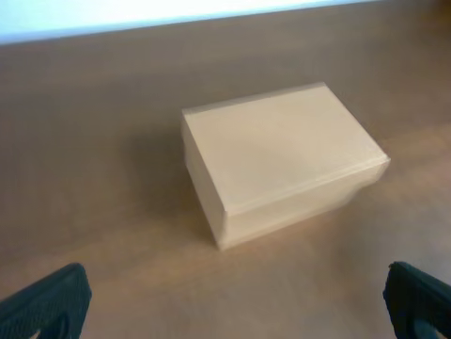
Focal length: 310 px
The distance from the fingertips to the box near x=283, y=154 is 24.3 centimetres.
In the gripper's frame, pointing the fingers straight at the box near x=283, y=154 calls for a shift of 4.6 centimetres to the right and 5.8 centimetres down.
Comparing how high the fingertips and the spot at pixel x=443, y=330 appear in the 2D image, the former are higher.
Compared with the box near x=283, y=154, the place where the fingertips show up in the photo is lower.
